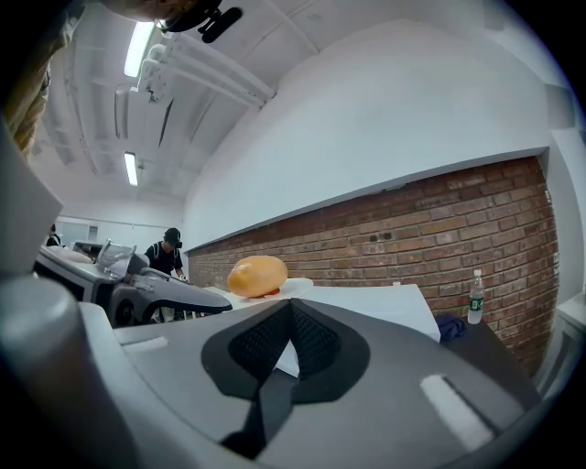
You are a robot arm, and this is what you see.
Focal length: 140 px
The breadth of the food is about 0.060 m.
